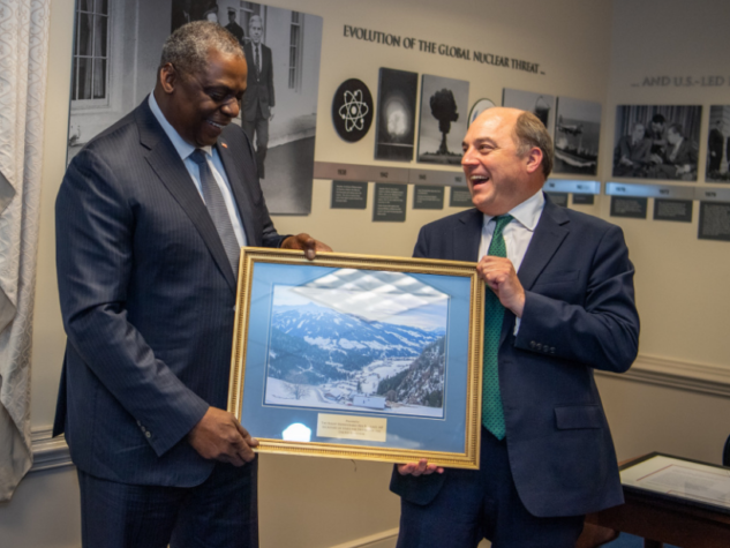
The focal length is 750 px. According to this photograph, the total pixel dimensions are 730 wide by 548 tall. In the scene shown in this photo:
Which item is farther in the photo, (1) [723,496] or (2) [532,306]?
(1) [723,496]

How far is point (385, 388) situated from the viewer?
226 cm

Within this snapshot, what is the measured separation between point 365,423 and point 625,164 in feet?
13.5

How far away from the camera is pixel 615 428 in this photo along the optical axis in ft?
18.7

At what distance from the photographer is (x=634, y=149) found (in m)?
5.59

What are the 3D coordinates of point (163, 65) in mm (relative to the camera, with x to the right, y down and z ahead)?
(-595, -615, 2220)

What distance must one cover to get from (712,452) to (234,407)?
4274 millimetres

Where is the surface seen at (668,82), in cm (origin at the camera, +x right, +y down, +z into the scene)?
(220, -139, 545)

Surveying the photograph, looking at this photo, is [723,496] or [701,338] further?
[701,338]

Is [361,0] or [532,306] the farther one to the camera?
[361,0]

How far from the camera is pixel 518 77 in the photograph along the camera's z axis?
5.02 metres

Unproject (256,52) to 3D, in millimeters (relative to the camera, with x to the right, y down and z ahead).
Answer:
(-519, -1059, 3600)

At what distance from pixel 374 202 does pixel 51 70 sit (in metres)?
1.87

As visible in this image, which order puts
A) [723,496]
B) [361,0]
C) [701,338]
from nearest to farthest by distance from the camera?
[723,496] → [361,0] → [701,338]

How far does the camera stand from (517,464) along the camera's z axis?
7.16 feet

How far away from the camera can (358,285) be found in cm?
229

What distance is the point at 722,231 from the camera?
528 cm

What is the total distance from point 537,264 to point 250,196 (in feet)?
3.20

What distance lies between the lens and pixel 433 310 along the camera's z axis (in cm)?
227

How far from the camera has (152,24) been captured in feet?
10.6

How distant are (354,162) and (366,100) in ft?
1.12

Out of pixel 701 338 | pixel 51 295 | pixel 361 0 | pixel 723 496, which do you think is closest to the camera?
pixel 723 496

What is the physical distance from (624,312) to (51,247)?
2236 millimetres
